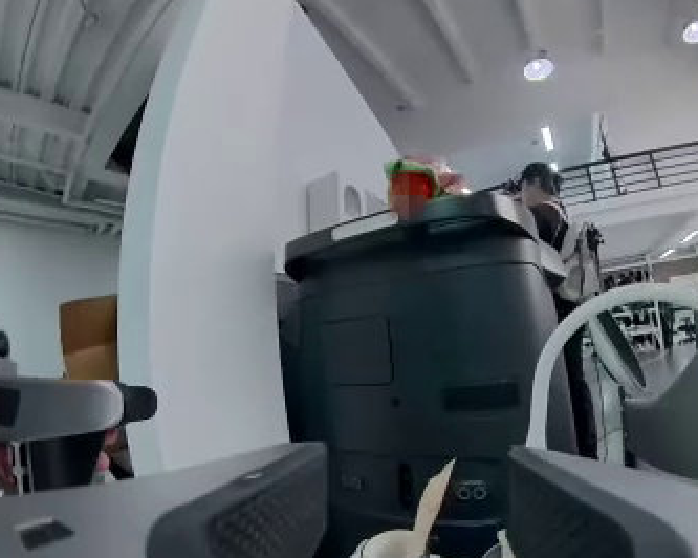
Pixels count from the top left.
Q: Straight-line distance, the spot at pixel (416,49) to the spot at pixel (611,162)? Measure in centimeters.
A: 408.9 cm
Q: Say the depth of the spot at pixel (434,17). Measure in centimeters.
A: 412.1 cm
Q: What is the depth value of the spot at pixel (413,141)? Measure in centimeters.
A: 650.1 cm
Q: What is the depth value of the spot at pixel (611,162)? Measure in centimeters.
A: 432.1 cm
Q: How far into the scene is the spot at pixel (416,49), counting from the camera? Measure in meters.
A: 4.783 m
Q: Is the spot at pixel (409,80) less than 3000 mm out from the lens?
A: no
